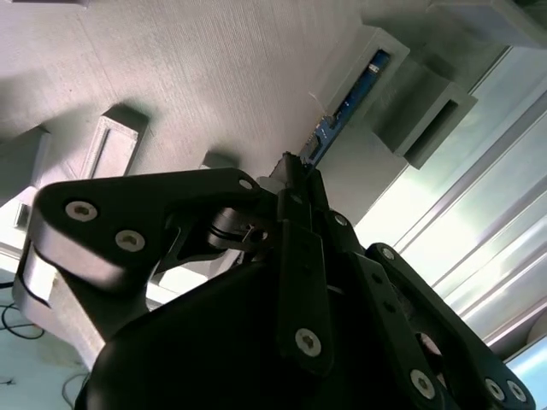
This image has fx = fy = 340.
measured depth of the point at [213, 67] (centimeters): 15
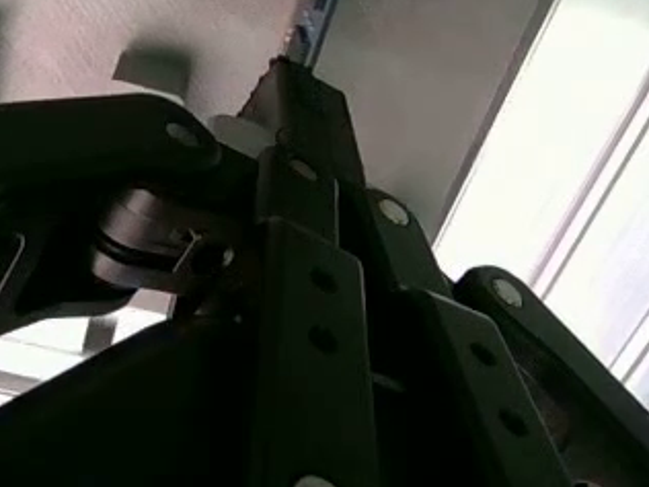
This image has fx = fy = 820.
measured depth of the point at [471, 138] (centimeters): 21
